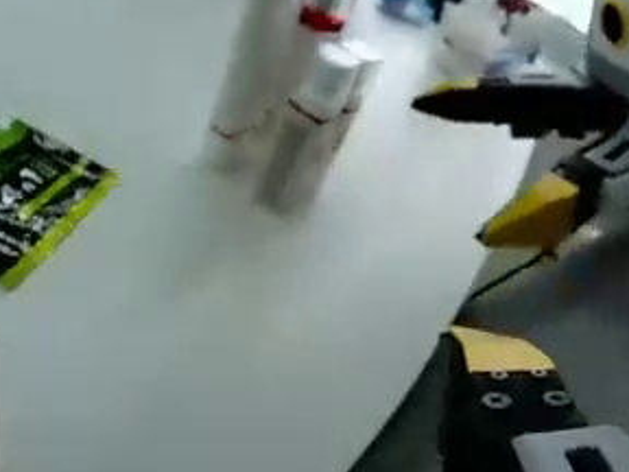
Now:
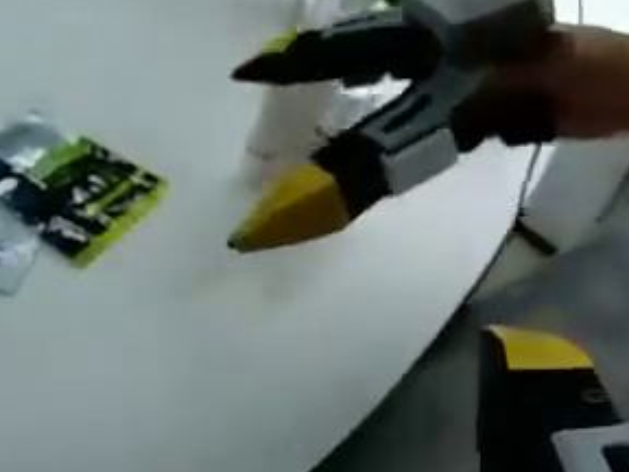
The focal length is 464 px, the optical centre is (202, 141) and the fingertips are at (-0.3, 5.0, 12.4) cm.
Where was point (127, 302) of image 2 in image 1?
[69, 325]
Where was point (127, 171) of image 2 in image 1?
[68, 161]
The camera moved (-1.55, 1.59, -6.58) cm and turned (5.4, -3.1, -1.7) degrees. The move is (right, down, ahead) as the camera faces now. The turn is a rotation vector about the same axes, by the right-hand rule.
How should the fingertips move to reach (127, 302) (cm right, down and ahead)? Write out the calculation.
Match in image 1: (69, 325)
Lens distortion: too large to triangulate
Depth ≈ 27.4 cm
Right of the camera ≈ -4.7 cm
Down from the camera ≈ 10.0 cm
From the fingertips = (right, down, depth) − fingertips = (-4.7, 10.0, 27.4) − (-0.3, 5.0, 12.4) = (-4.4, 5.0, 15.0) cm
Between the fingers? no
